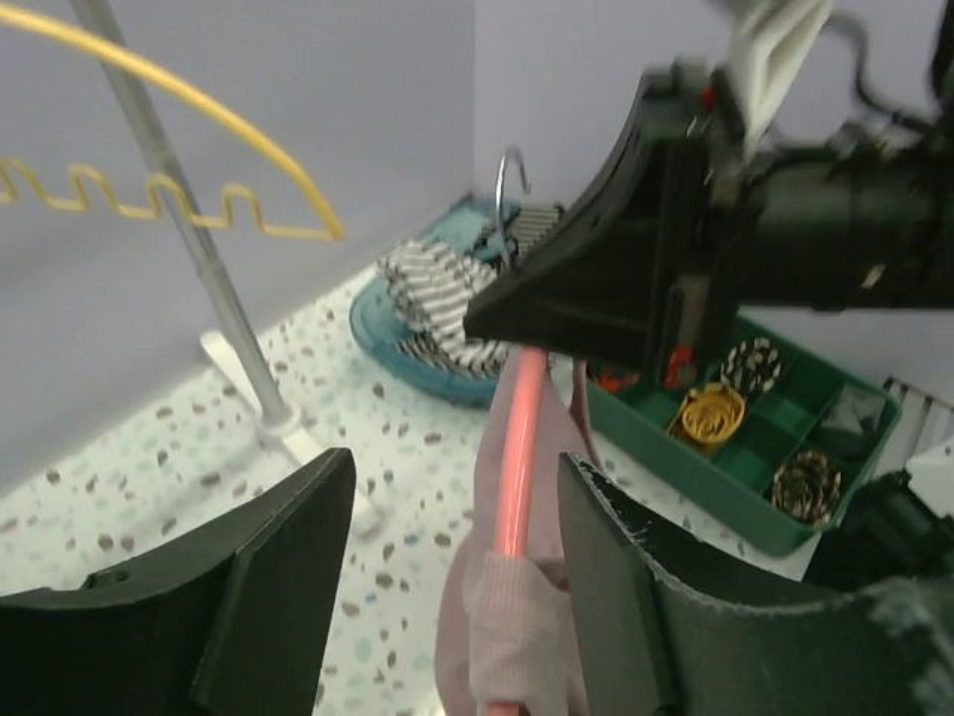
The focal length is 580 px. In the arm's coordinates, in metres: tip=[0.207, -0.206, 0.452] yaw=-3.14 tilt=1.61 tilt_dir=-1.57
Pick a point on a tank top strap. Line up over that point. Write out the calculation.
Tank top strap: pixel (525, 634)
Going straight down, the gripper lands: below the picture
Gap right in the picture: about 0.021 m
Gap up in the picture: about -0.020 m, ignoring height (the point only appears above the landing spot because of the viewpoint)
Picture right, in the arm's axes = (cos(yaw), sin(yaw)) = (cos(-3.14), sin(-3.14)) = (-1.000, -0.002)
Picture up, in the arm's axes = (-sin(yaw), cos(yaw)) = (0.002, -1.000)
Move = gap right * picture right + gap up * picture up = 0.021 * (-1.000, -0.002) + (-0.020) * (0.002, -1.000) = (-0.021, 0.020) m
New position = tip + move = (0.207, -0.206) + (-0.021, 0.020) = (0.186, -0.186) m
Distance to move = sqrt((-0.021)^2 + 0.020^2) = 0.029 m
Lined up to begin with (within 0.02 m)? 0.029 >= 0.02, so no
